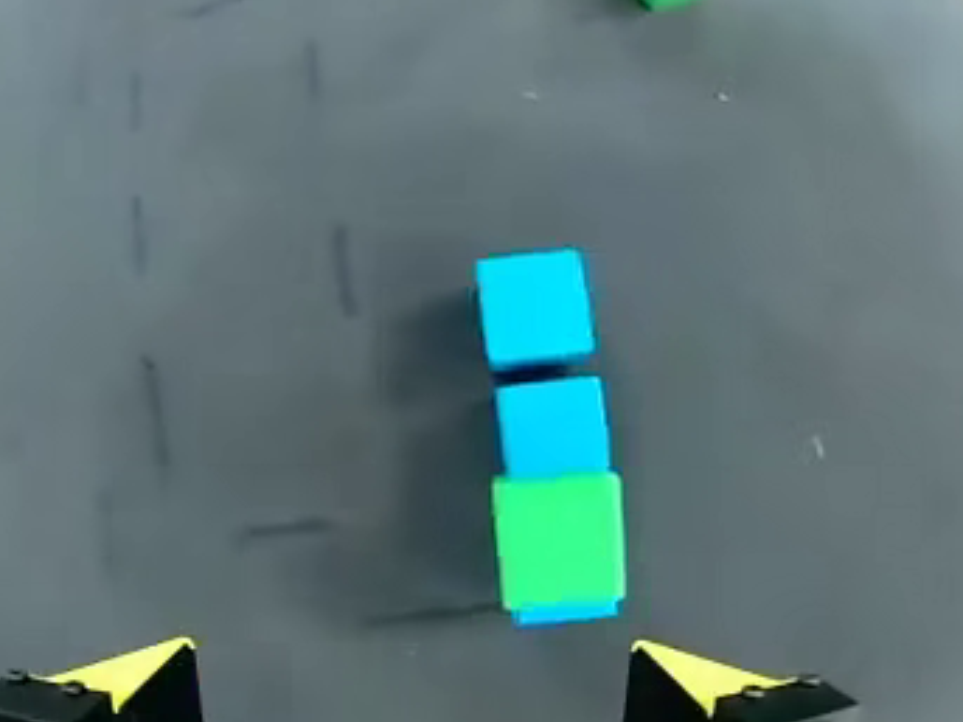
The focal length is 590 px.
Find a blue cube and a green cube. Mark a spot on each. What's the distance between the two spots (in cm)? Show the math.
Blue cube: pixel (534, 293), depth ≈ 16.2 cm
Green cube: pixel (560, 526), depth ≈ 13.4 cm
Difference in the image plane ≈ 6.1 cm
Depth difference = 16.2 - 13.4 = 2.8 cm
Straight-line distance = √(difference in the image plane² + depth difference²) = √(6.1² + 2.8²) = 6.7 cm
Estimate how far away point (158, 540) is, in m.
0.21
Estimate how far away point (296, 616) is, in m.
0.20
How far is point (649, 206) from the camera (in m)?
0.18
